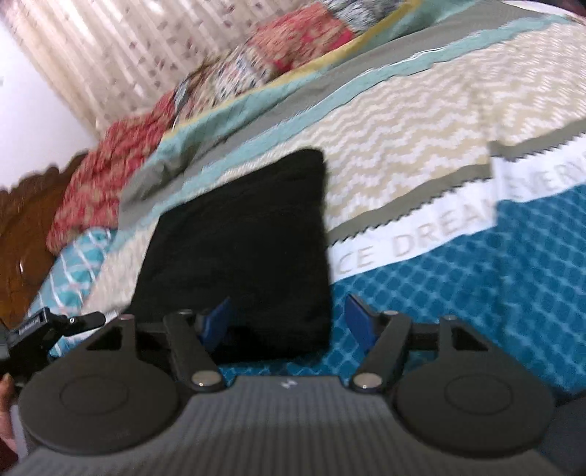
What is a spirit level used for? It is used to check whether a surface is perfectly horizontal or vertical.
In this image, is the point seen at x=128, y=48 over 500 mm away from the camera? Yes
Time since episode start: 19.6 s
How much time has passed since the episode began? 19.6 seconds
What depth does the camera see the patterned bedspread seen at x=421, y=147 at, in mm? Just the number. 220
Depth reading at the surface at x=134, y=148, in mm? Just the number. 977
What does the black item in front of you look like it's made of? It looks like it is made of soft fabric.
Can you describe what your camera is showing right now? I see a piece of black cloth lying on a bed with a colorful patterned cover, with my dark gripper fingers at the bottom of the view.
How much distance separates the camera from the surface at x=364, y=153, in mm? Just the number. 283
